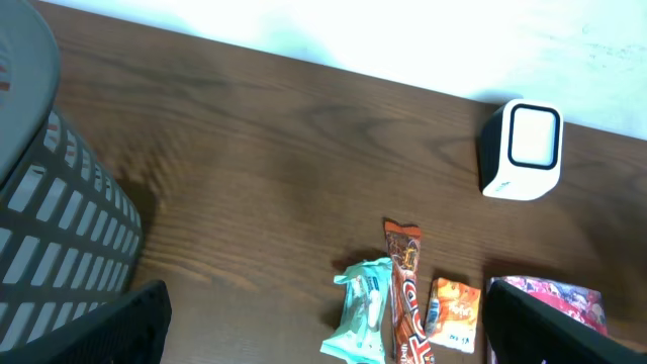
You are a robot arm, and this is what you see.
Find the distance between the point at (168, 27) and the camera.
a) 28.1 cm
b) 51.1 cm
b) 51.1 cm
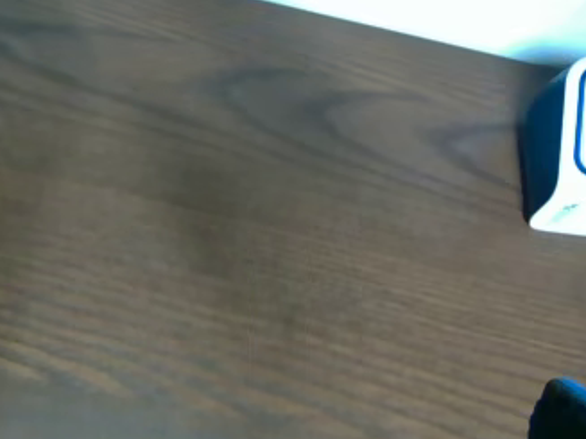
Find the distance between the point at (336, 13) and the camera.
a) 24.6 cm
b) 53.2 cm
b) 53.2 cm
